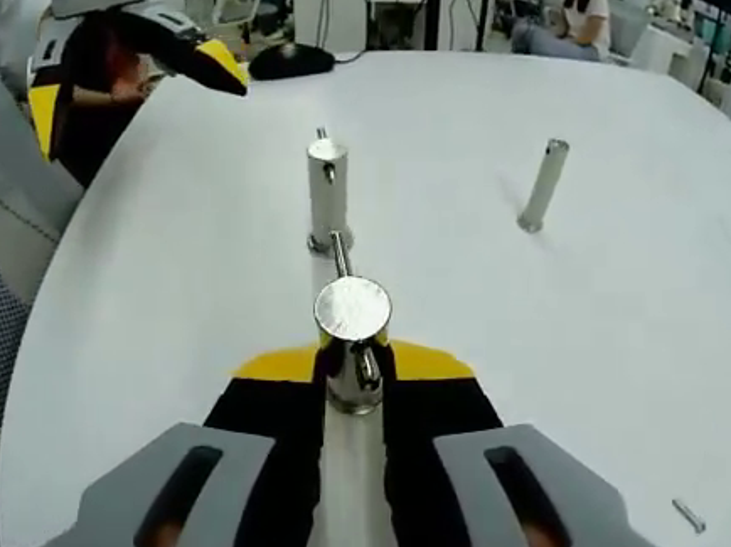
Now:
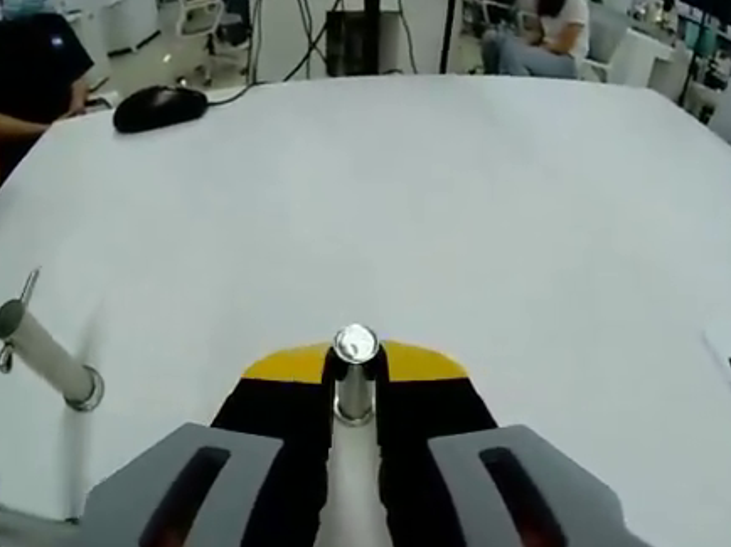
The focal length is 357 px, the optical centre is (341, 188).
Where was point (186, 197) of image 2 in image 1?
[353, 120]
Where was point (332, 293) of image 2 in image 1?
[491, 172]
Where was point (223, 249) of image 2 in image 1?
[404, 149]
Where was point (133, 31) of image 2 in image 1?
hidden
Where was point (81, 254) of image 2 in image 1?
[273, 157]
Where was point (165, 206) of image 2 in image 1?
[338, 125]
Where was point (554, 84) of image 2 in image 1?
[587, 66]
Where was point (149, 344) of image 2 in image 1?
[375, 204]
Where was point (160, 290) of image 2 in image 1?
[367, 173]
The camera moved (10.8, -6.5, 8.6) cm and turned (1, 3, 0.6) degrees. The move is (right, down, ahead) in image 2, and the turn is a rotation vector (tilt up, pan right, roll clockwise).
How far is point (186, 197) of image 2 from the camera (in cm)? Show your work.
In image 1: (353, 120)
Lens distortion: too large to triangulate
Depth: about 24.8 cm
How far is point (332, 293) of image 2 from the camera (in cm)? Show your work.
In image 1: (491, 172)
Lens distortion: too large to triangulate
Depth: about 18.5 cm
